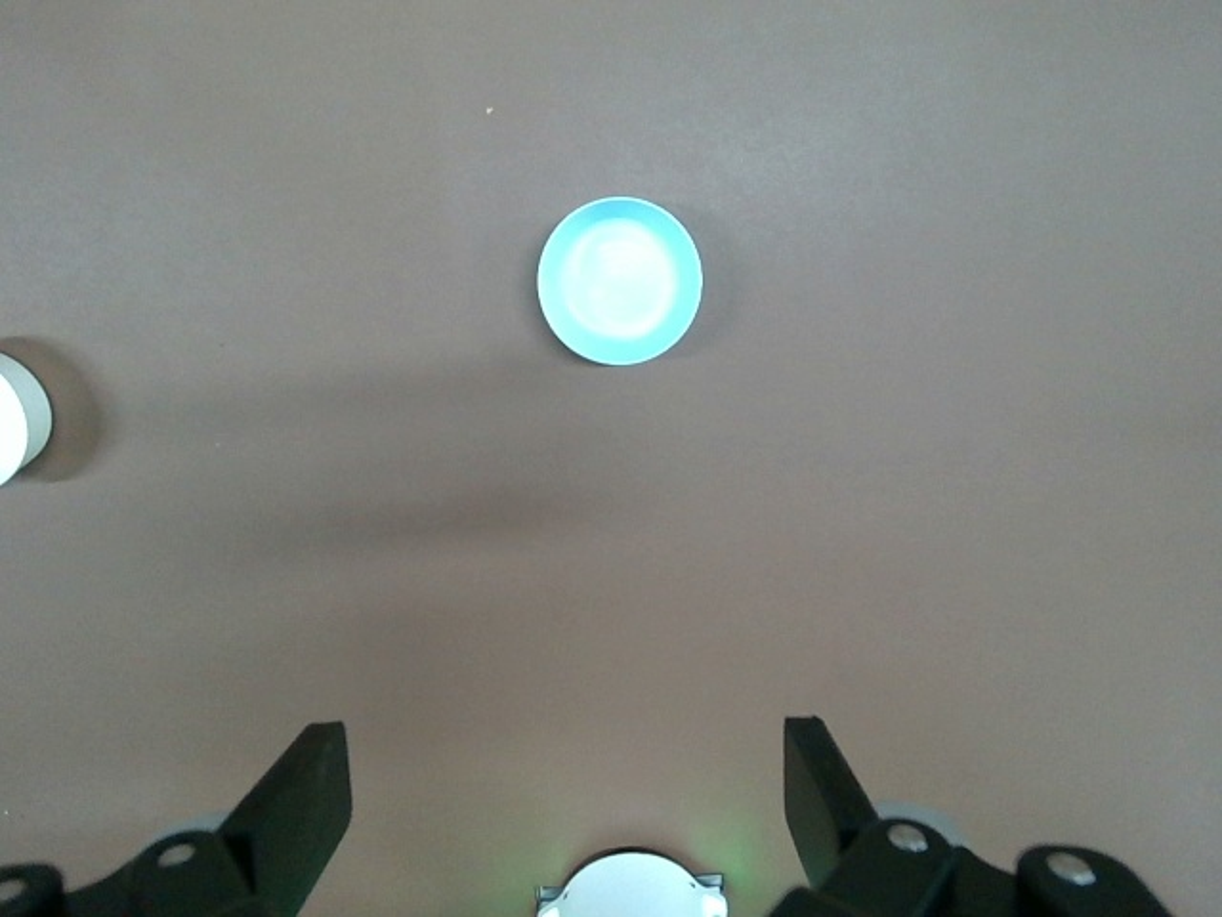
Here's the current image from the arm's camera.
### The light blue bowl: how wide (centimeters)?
approx. 12.3 centimeters

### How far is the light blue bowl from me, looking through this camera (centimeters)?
approx. 57.7 centimeters

